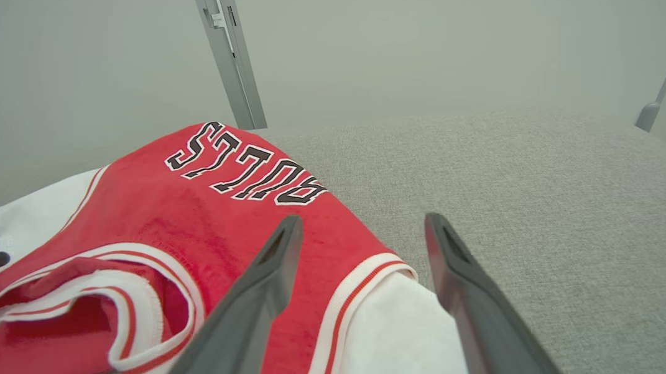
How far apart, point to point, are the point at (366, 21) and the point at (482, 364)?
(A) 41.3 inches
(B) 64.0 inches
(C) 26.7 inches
C
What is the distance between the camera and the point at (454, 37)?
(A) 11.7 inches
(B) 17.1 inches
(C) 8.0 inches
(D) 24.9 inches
D
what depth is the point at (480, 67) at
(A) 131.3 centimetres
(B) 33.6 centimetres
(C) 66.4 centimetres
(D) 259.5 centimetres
C
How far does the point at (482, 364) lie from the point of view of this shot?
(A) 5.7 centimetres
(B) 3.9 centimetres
A
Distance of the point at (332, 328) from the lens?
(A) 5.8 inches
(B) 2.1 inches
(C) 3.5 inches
A
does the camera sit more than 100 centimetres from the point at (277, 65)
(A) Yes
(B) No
B
